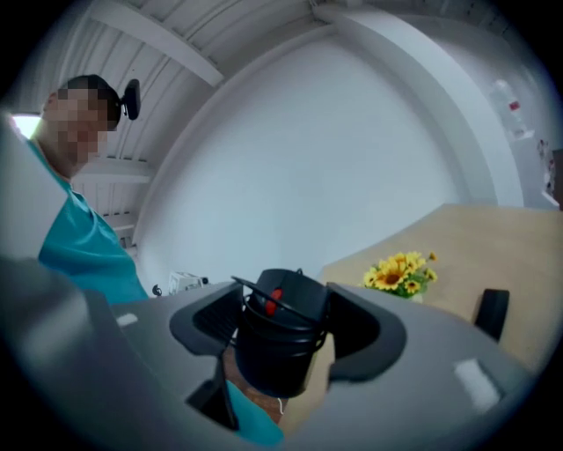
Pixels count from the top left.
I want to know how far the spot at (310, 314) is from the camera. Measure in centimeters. About 8.3 cm
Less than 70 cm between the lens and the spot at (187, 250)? No
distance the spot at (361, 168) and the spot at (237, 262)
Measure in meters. About 1.279 m
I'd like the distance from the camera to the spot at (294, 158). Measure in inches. About 34.4 in
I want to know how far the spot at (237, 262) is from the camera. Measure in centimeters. About 121.3 cm
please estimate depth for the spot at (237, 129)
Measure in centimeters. About 99.5 cm
